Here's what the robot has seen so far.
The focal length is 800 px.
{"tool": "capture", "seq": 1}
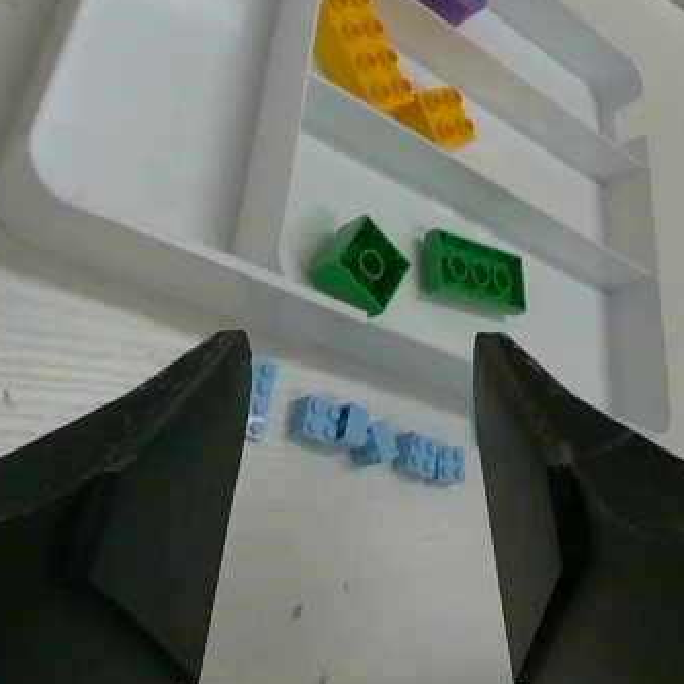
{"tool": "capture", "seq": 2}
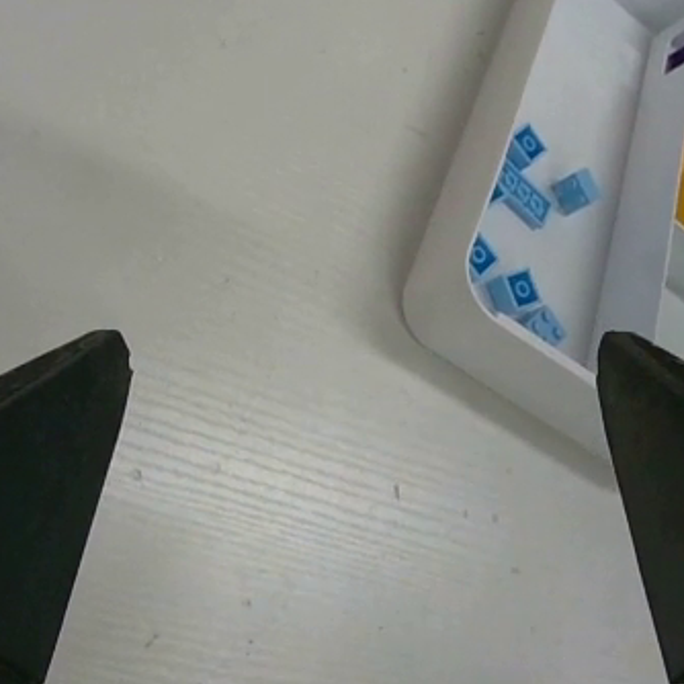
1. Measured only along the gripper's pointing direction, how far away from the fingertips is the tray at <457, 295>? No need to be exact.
Approx. 8 cm.
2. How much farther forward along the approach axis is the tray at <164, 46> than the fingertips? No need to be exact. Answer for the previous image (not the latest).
Approx. 20 cm.
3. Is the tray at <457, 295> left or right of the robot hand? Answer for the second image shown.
Right.
